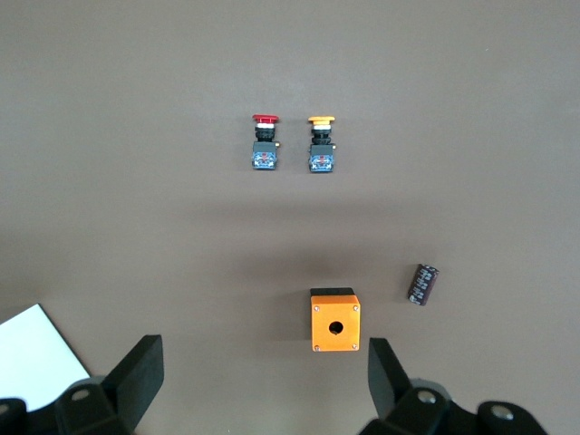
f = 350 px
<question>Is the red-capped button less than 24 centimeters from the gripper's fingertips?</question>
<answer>No</answer>
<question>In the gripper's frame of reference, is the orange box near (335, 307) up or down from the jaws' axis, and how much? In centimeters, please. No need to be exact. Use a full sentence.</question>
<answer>In the end effector's frame, the vertical correction needed to align with the orange box near (335, 307) is 11 centimeters down.</answer>
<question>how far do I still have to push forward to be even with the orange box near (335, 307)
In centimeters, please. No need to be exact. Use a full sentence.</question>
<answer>The forward offset of the orange box from the gripper's fingertips along the gripper's axis is 35 centimeters.</answer>
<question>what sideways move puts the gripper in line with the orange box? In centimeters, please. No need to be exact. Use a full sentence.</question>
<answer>The lateral shift required before the jaws line up with the orange box is 8 centimeters to the right.</answer>
